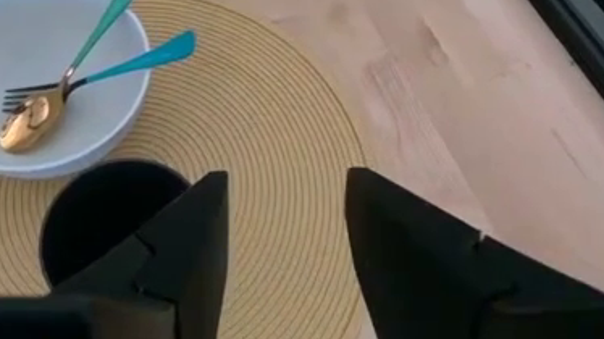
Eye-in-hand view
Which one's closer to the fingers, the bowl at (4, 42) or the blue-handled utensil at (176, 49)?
The blue-handled utensil is the closer one.
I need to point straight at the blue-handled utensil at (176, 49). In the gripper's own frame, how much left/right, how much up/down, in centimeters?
Shift 4.8 cm to the left and 3.1 cm down.
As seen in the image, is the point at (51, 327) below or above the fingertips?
The point at (51, 327) appears below the fingertips in the image.
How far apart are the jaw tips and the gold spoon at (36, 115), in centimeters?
Around 30.1 cm, I'd say.
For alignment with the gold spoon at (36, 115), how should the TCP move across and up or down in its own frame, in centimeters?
Aligning the claw with the gold spoon at (36, 115) in gripper coordinates takes 15.3 cm to the left and 8.6 cm down.
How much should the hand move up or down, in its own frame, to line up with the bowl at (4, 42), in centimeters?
The up/down offset of the bowl at (4, 42) from the tool axis, in the tool frame, is 4.0 cm down.
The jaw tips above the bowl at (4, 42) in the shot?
No.
